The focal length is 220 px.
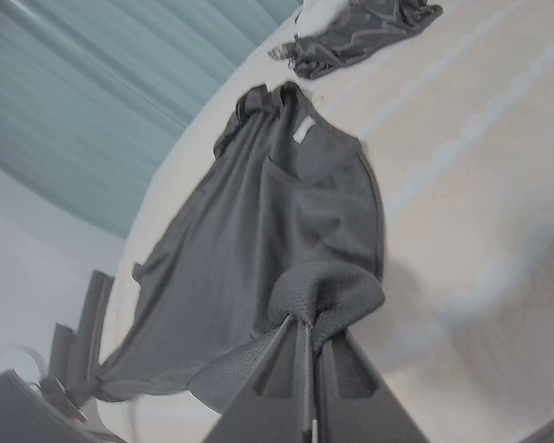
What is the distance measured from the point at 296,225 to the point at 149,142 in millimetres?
1893

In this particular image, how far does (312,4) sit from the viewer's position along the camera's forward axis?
242 mm

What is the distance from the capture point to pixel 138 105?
1.380m

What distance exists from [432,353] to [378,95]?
0.695 ft

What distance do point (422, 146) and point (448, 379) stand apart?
14.1cm

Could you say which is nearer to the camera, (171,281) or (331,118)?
(331,118)

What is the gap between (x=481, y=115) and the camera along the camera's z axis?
0.097 meters

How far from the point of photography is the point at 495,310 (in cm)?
6.8

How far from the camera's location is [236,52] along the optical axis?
1229 mm

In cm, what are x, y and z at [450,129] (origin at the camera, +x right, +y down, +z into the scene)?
(11.7, -6.1, 11.3)

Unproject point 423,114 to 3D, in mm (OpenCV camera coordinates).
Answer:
(111, -81, 133)

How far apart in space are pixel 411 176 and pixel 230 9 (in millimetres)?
1609

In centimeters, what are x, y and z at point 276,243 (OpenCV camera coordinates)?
(-0.1, 1.9, 18.7)

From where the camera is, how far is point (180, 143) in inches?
44.73

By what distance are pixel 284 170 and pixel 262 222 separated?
0.208ft

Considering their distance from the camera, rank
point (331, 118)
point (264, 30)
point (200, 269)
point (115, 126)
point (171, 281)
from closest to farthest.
point (331, 118) → point (200, 269) → point (171, 281) → point (264, 30) → point (115, 126)

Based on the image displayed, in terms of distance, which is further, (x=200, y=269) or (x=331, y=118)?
(x=200, y=269)

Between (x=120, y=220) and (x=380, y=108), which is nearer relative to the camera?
(x=380, y=108)

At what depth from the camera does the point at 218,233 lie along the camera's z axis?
0.287m

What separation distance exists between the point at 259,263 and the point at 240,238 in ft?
0.195

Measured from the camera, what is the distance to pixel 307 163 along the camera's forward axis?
21.3 centimetres

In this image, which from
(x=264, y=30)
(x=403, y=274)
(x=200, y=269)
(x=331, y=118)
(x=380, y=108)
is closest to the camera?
(x=403, y=274)

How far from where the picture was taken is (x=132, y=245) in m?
0.913
